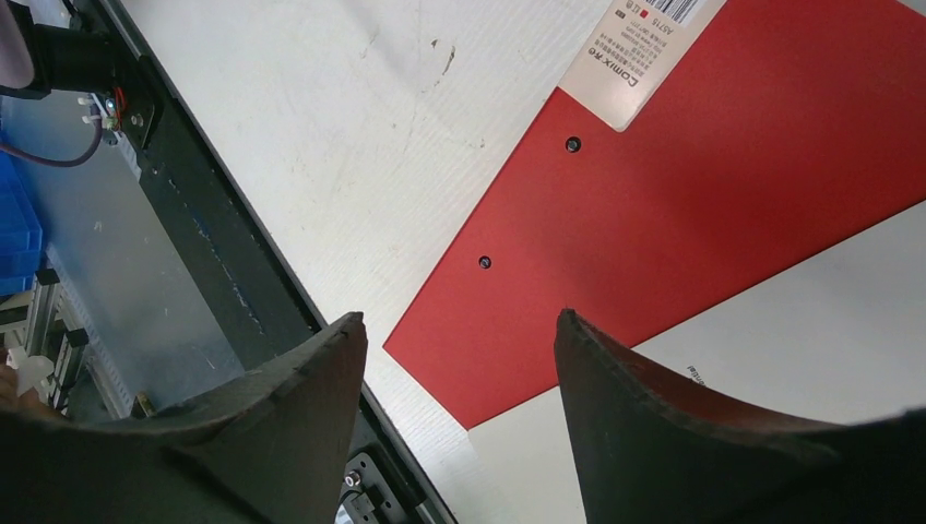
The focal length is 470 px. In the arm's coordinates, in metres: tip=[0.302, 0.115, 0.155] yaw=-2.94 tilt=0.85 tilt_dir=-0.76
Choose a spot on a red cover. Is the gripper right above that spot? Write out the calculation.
Red cover: pixel (767, 158)
Spot straight below the gripper: (590, 257)
Error right in the picture ≈ 0.075 m
Error up in the picture ≈ 0.051 m
Picture right, in the arm's axes = (cos(yaw), sin(yaw)) = (cos(-2.94), sin(-2.94)) = (-0.980, -0.200)
Picture up, in the arm's axes = (-sin(yaw), cos(yaw)) = (0.200, -0.980)
Move = error right · picture right + error up · picture up = 0.075 · (-0.980, -0.200) + 0.051 · (0.200, -0.980) = (-0.063, -0.065) m
Goal = tip + move = (0.302, 0.115) + (-0.063, -0.065) = (0.239, 0.050) m
Length of the move = √((-0.063)² + (-0.065)²) = 0.091 m
Lined up (within 0.02 m)? 0.091 ≥ 0.02, so no
